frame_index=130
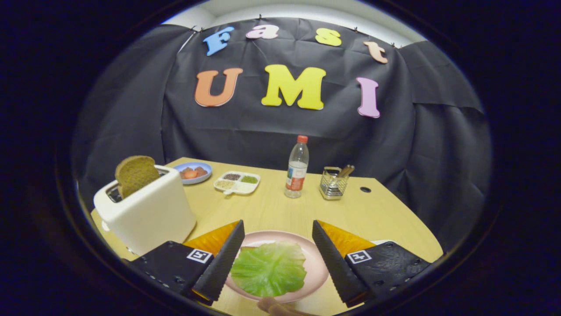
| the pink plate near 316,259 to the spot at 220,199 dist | 34.4 cm |
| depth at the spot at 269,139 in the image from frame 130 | 79.9 cm |
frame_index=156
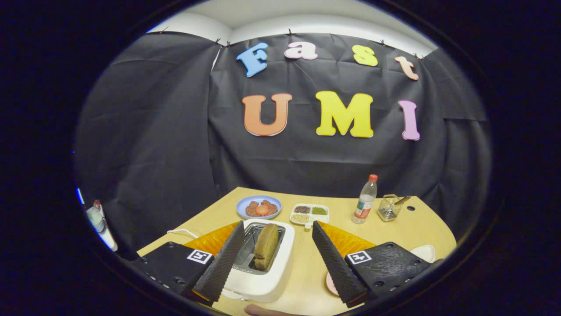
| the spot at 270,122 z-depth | 84.7 cm |
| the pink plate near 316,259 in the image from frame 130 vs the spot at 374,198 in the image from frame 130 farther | the spot at 374,198 in the image from frame 130 |
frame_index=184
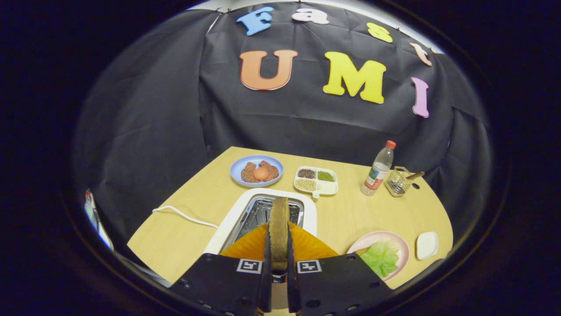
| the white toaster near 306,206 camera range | 18.8 cm |
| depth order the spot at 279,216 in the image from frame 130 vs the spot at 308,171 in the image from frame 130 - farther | the spot at 308,171 in the image from frame 130 |
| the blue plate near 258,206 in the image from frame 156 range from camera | 56.6 cm |
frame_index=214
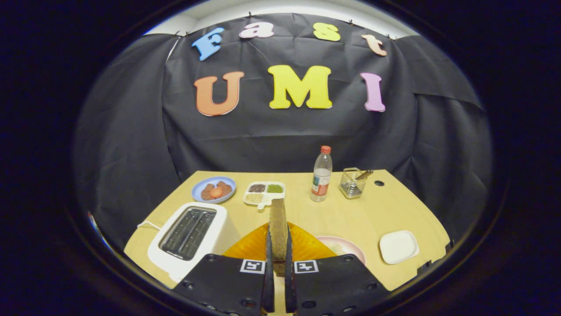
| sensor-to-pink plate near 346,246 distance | 27.6 cm |
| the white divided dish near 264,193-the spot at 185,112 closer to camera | the white divided dish near 264,193 |
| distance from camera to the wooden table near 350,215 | 42.1 cm |
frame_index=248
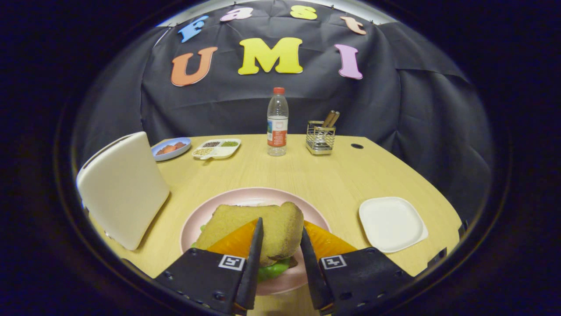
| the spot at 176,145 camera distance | 45.3 cm |
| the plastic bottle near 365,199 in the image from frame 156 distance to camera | 44.4 cm |
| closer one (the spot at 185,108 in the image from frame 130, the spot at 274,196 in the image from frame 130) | the spot at 274,196 in the image from frame 130 |
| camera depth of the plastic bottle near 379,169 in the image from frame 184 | 39.6 cm |
